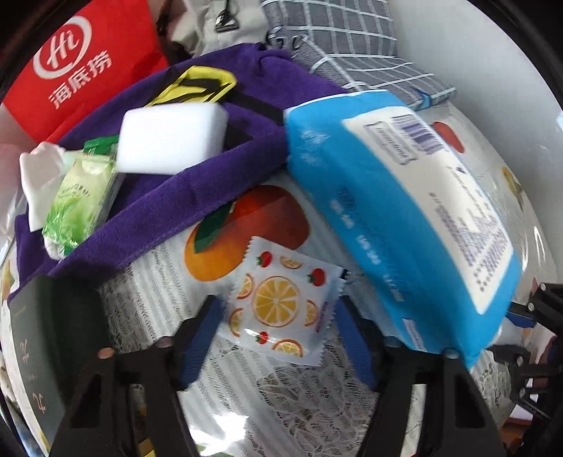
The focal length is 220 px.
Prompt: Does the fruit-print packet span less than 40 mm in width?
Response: no

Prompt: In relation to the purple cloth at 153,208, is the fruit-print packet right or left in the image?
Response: right

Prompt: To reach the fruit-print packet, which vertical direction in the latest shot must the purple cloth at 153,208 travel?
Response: down

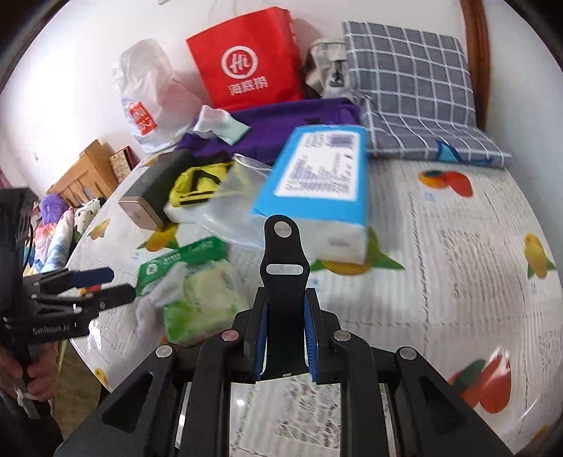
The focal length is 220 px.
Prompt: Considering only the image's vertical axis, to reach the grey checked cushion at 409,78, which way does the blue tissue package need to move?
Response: up

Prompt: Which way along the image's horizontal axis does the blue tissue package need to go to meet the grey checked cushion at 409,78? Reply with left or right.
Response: right

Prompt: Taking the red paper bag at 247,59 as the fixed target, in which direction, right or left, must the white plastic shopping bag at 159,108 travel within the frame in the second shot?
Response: right

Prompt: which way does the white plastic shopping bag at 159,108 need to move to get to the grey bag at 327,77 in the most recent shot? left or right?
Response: right

